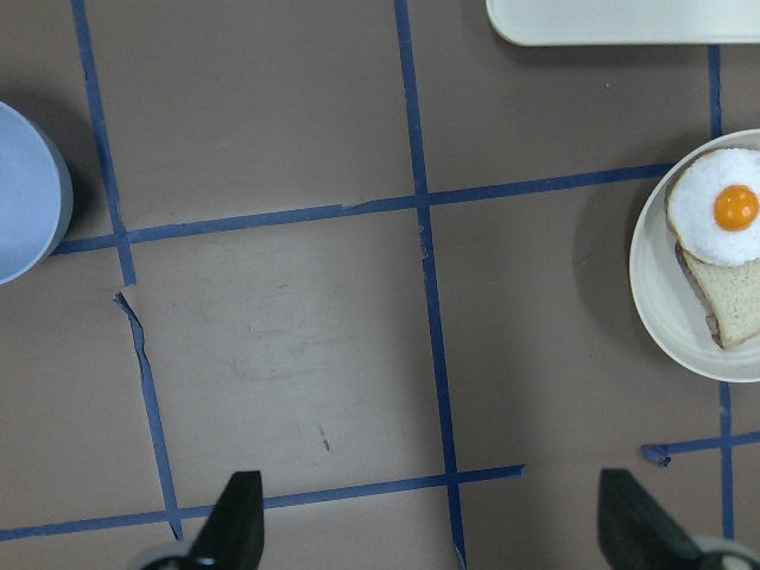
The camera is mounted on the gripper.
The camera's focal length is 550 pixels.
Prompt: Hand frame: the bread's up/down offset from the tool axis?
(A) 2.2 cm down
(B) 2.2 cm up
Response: B

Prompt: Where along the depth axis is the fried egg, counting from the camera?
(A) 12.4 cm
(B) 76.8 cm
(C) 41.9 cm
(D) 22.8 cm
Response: C

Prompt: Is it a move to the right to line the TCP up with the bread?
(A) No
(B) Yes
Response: B

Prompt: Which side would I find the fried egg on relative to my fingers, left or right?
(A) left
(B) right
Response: B

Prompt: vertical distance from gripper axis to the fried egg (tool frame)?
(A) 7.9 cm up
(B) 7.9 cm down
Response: A

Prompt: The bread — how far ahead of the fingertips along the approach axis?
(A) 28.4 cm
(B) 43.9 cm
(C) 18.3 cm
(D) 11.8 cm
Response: A

